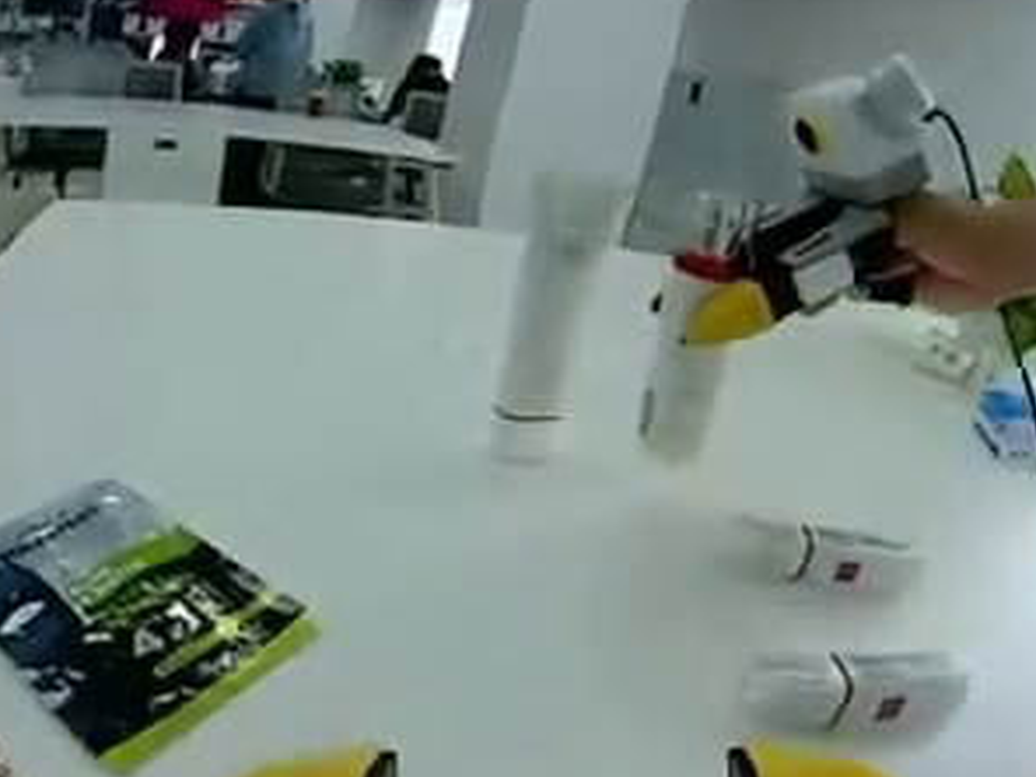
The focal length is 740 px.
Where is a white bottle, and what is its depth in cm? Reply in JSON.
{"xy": [855, 698], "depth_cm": 29.9}
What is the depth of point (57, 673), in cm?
22.1
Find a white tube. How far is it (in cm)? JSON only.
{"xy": [575, 208], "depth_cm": 43.8}
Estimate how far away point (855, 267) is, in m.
0.367
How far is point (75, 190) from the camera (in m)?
2.725
